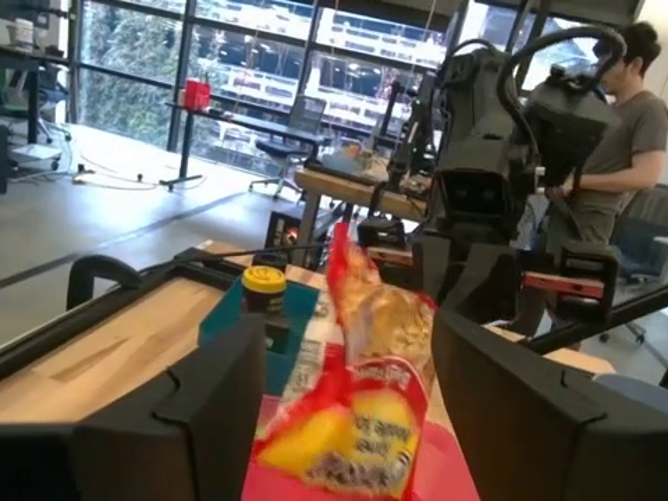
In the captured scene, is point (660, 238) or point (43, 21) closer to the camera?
point (660, 238)

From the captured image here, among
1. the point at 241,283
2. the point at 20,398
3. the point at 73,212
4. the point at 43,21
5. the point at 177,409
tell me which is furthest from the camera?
the point at 43,21

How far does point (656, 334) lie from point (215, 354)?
4084 millimetres

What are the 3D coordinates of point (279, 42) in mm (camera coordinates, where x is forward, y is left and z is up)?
(4378, 542, 2027)

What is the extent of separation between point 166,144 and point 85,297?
4.527 meters

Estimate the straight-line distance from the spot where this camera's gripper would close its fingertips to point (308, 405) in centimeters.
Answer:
7.6

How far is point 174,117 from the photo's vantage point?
4665mm

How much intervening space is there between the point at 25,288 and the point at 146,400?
2558 mm

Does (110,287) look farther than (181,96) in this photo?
No

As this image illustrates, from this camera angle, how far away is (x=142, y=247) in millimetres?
2922

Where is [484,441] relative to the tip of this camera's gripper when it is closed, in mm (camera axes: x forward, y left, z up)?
(-27, -22, -15)

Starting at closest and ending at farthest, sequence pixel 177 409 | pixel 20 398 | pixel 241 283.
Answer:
pixel 177 409 → pixel 20 398 → pixel 241 283

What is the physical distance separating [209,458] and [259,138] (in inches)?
187.20

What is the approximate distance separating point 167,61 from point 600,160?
413.0 cm

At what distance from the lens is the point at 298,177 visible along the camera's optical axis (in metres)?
2.004

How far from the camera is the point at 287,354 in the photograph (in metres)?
0.464

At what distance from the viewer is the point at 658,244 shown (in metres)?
3.352

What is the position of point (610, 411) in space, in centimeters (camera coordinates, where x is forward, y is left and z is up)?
(6.3, -3.8, -2.2)

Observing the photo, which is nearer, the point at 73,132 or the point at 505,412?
the point at 505,412

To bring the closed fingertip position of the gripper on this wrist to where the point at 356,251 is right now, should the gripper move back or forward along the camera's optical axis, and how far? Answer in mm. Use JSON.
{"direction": "forward", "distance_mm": 97}

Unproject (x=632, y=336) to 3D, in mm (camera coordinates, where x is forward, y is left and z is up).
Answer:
(3301, -2139, -615)

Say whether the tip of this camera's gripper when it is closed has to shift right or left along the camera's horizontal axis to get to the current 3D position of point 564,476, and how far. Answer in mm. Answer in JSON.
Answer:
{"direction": "right", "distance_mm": 26}

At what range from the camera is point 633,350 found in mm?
3043

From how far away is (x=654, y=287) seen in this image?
0.602 m

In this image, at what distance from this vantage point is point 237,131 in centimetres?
469.2

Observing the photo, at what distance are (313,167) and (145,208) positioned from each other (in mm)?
2222

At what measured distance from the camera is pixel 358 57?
431.3cm
